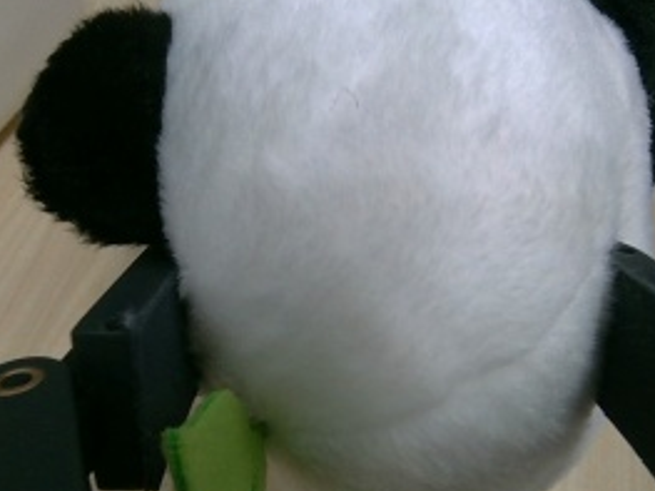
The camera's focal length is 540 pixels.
the depth at pixel x=58, y=185? A rough figure will do. Reply in plain English.
Pixel x=58, y=185 appears at a camera distance of 3 inches.

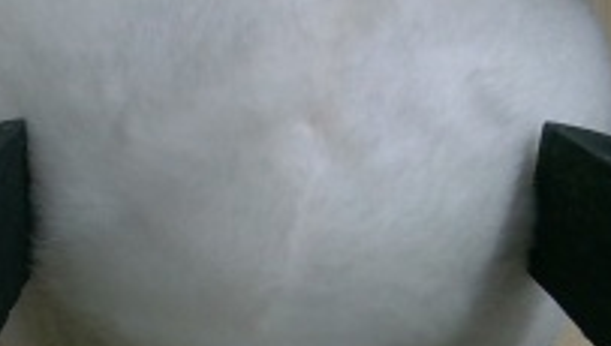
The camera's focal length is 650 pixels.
the depth at pixel x=61, y=230? A rough figure will do. Reply in plain English.
Pixel x=61, y=230 appears at a camera distance of 3 inches.

